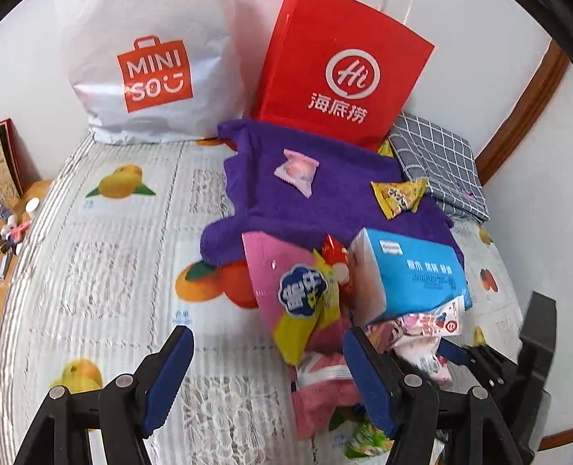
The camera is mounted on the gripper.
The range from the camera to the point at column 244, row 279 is 229 mm.
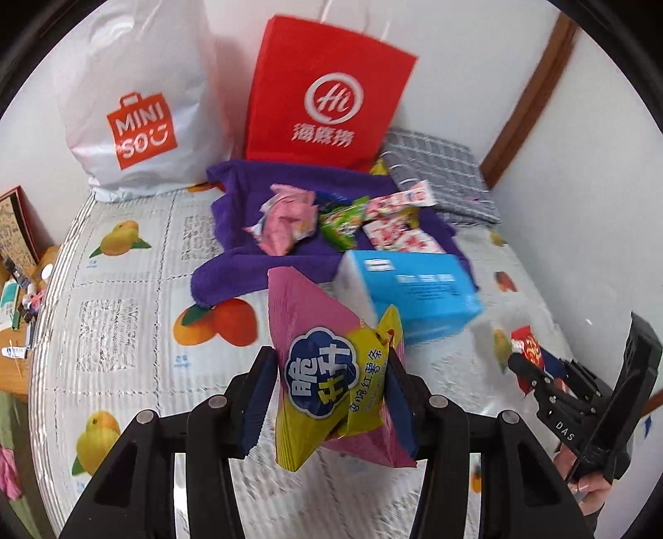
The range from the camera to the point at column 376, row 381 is 100 mm.
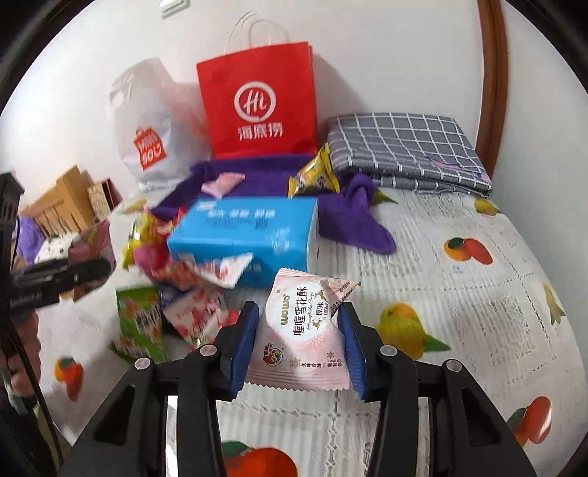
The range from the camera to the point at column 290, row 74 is 323 mm.
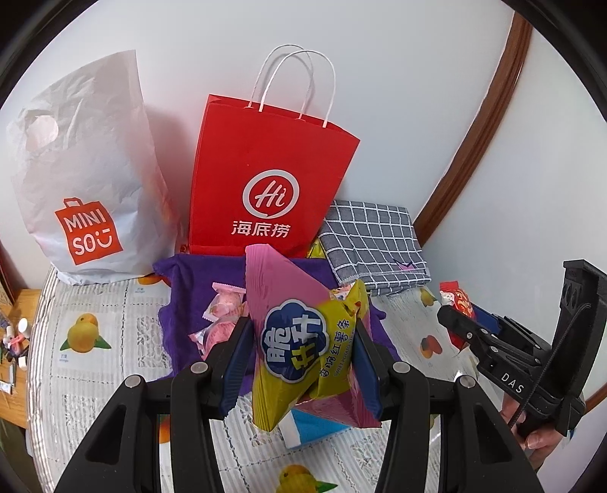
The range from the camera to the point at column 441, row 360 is 402 mm.
